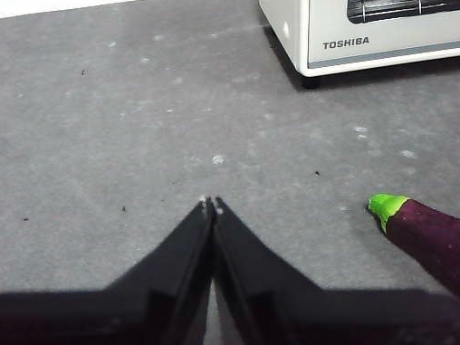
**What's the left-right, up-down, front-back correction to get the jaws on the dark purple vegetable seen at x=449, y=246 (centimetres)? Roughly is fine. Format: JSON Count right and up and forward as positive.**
{"right_cm": 12, "up_cm": -6, "forward_cm": 8}

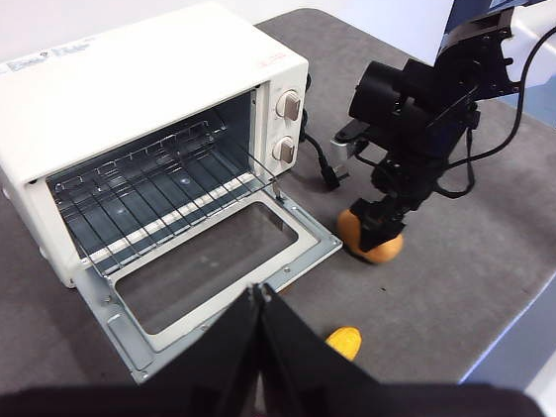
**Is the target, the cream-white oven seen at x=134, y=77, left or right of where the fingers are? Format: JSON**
{"result": "left"}

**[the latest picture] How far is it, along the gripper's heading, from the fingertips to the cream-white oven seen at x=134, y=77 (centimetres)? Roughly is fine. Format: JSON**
{"result_cm": 42}

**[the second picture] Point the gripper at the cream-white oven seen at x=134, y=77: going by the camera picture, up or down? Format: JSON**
{"result": "up"}

